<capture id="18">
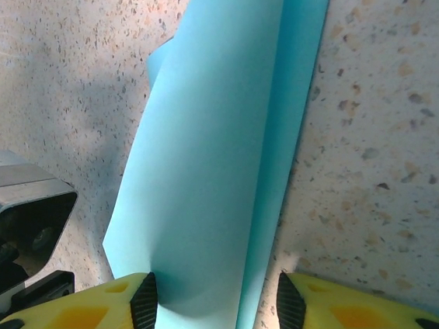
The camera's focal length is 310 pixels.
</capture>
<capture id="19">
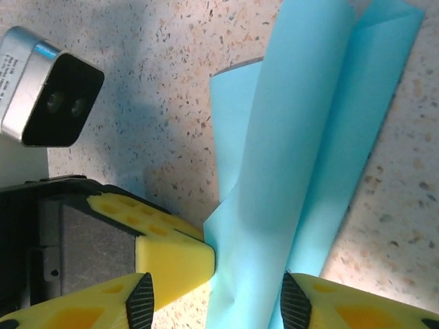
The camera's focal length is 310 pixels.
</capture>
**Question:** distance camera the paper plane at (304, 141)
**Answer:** approx. 3.9 inches

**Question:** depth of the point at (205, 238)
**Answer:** approx. 5.7 inches

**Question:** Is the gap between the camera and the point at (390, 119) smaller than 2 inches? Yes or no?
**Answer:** no

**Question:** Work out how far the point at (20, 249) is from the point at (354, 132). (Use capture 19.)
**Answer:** approx. 5.3 inches

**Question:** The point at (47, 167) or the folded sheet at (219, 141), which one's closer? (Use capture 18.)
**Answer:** the folded sheet at (219, 141)

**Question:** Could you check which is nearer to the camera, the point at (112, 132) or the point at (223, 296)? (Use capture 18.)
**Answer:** the point at (223, 296)

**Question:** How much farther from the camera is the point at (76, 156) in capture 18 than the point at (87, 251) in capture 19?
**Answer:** 3.3 inches

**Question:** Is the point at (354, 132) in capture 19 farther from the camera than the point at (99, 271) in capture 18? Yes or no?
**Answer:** no

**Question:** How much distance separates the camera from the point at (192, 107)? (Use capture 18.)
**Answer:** approx. 3.5 inches

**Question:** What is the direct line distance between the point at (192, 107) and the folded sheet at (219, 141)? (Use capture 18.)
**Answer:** approx. 0.5 inches

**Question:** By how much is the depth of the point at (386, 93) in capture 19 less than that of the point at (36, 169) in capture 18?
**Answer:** 1.0 inches

